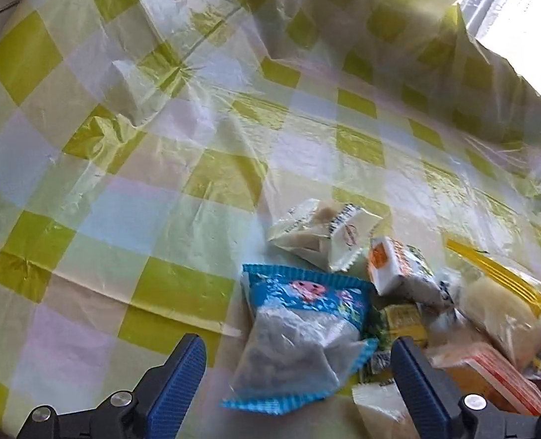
the surface at (x=484, y=143) or the surface at (x=198, y=324) nearer camera ... the surface at (x=198, y=324)
farther from camera (the surface at (x=81, y=226) vs the surface at (x=223, y=378)) ... the surface at (x=81, y=226)
distance from camera to the surface at (x=106, y=262) ... 6.6 inches
the surface at (x=265, y=231)/the surface at (x=379, y=130) farther from lens ... the surface at (x=379, y=130)
